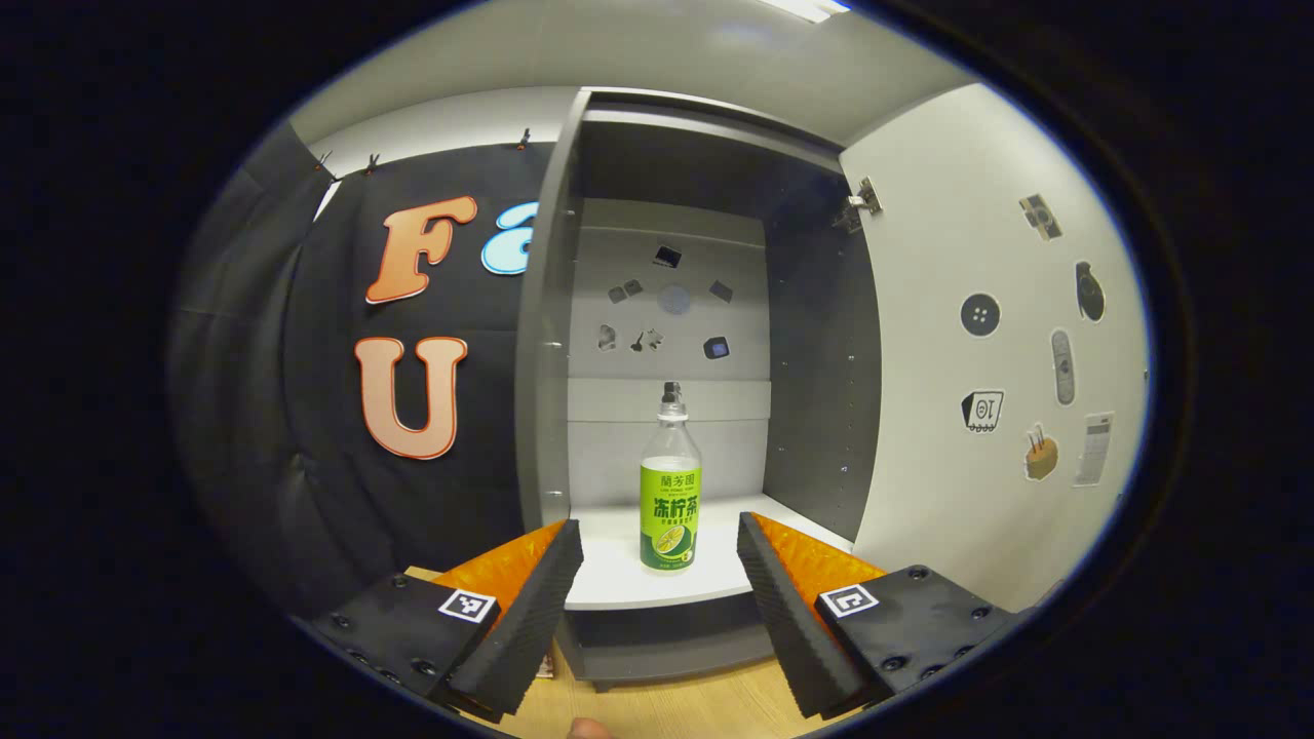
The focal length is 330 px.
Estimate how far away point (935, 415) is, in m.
0.227
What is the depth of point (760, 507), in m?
0.502
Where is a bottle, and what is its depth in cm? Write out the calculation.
Pixel: (672, 460)
Edge pixels: (640, 475), (700, 477)
Span in pixels = √((700 − 640)² + (477 − 475)²) = 60 px
Physical span ≈ 5.9 cm
Depth = focal length × physical span ÷ span in pixels = 330 × 5.9 ÷ 60 = 32.5 cm
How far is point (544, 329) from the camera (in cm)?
24.5
